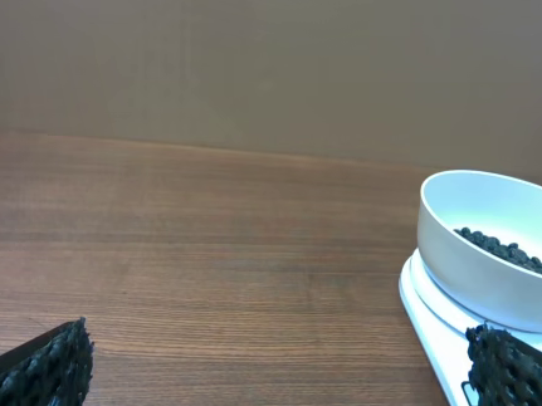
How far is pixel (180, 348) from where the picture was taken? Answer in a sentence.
Pixel (180, 348) has a depth from the camera of 29.7 centimeters.

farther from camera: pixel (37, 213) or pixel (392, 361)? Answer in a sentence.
In this photo, of pixel (37, 213) and pixel (392, 361), the more distant one is pixel (37, 213).

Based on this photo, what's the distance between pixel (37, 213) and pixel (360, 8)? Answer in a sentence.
distance from pixel (37, 213) to pixel (360, 8) is roughly 45.5 centimeters

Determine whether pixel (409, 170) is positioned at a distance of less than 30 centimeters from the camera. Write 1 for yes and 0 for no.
0

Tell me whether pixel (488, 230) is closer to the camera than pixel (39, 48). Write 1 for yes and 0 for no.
1

